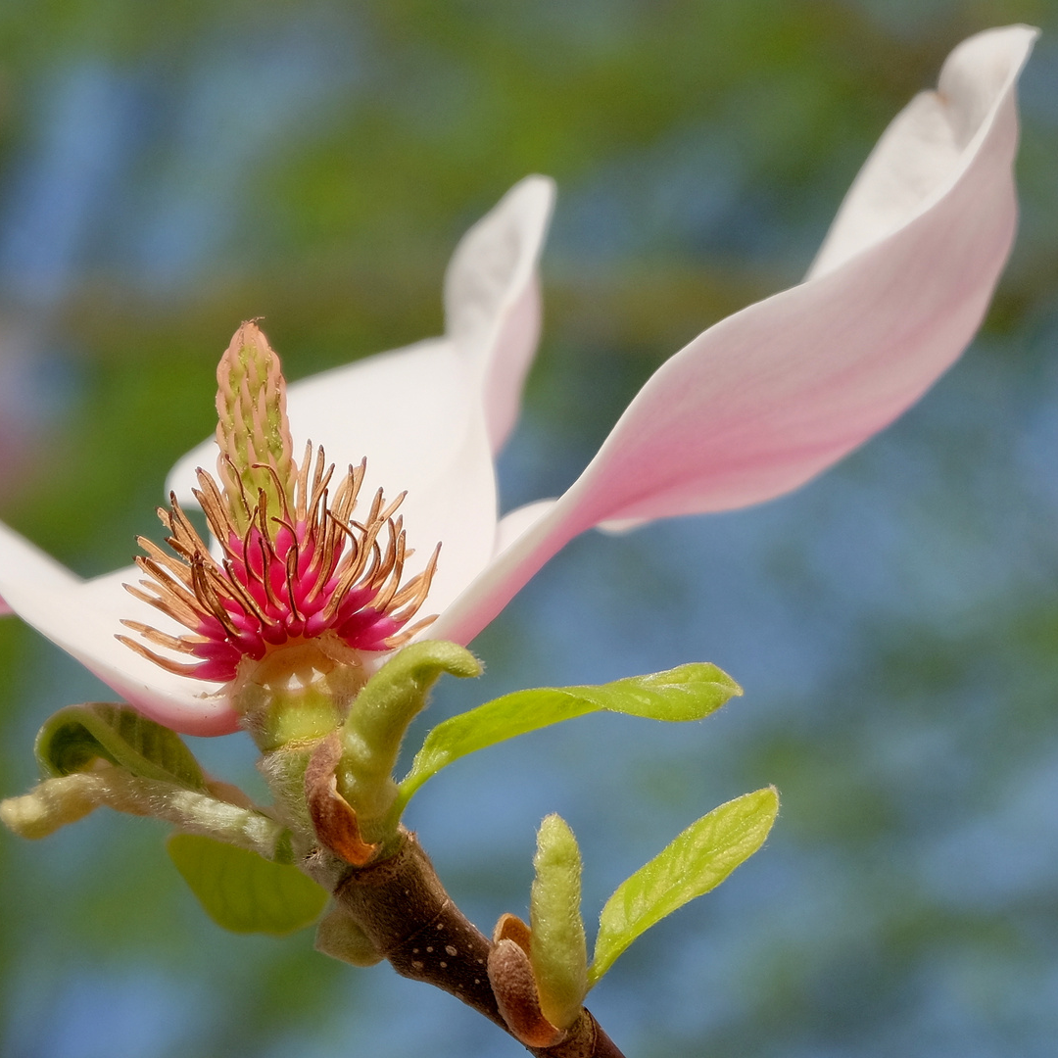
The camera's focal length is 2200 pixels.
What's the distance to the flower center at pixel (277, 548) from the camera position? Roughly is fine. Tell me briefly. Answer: Approximately 9 inches.
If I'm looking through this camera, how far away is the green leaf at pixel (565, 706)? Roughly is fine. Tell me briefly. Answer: It's roughly 8 inches from the lens.
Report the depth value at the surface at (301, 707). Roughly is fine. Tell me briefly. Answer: Its depth is about 9 inches.
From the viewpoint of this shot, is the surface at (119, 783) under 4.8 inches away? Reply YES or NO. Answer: NO
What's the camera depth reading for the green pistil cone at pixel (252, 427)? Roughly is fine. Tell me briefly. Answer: 9 inches or so.
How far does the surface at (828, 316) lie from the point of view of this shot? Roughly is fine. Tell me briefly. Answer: Close to 8 inches.
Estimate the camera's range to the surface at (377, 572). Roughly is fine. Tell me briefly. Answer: Approximately 9 inches.
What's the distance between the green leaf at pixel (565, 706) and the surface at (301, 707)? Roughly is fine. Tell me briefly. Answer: Around 1 inch.
